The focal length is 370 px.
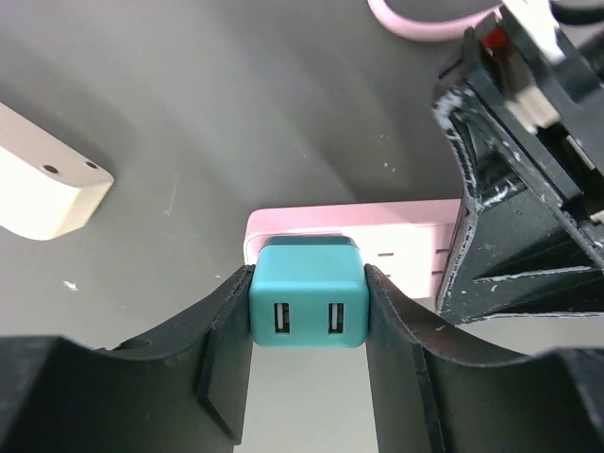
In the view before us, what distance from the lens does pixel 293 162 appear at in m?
0.195

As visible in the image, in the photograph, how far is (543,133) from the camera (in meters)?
0.102

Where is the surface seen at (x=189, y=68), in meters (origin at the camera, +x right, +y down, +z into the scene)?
(-0.059, -0.079, 0.182)

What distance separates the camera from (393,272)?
0.578ft

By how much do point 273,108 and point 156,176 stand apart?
7.0 centimetres

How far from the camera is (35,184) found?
143 millimetres

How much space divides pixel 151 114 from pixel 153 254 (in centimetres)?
7.3

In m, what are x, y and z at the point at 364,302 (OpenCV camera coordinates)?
(0.019, 0.025, 0.121)

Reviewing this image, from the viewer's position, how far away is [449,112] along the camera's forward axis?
10.4 cm

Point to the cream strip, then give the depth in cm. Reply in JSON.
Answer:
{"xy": [42, 189], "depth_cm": 14.4}

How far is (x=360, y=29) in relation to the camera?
0.186m

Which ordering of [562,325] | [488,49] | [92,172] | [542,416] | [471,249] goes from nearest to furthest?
[542,416] < [488,49] < [471,249] < [92,172] < [562,325]

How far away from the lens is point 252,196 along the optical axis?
19.6 cm

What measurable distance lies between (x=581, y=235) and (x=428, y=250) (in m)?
0.070

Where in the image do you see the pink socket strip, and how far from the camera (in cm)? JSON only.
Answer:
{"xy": [395, 241], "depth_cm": 16.9}

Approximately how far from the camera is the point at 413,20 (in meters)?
0.186

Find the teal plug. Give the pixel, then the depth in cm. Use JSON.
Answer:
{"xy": [306, 295], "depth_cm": 12.0}

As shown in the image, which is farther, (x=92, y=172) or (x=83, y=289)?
(x=83, y=289)

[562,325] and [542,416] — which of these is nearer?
[542,416]

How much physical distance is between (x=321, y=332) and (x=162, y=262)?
11.3 cm
